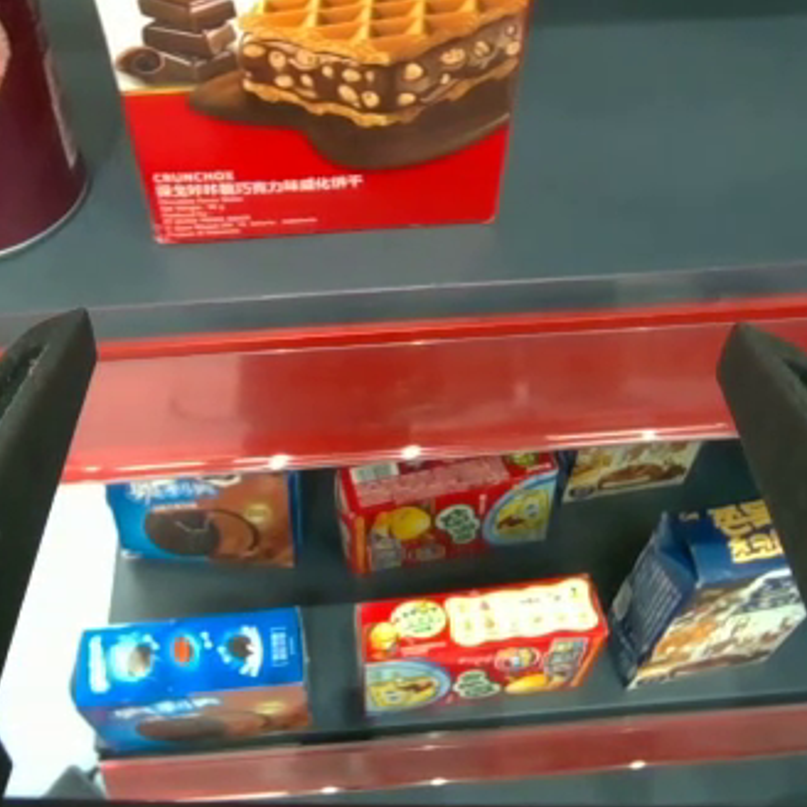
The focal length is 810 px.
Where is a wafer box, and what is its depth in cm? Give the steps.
Pixel: (318, 52)
Endpoints: (124, 91), (512, 91)
Size in the image = 512 - 124 = 388 px
Real size: about 9.3 cm
Depth = focal length * real size / size in the image = 810 * 9.3 / 388 = 19.4 cm
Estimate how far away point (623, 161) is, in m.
0.244
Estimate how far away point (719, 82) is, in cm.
27.2
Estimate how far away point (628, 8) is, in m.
0.305
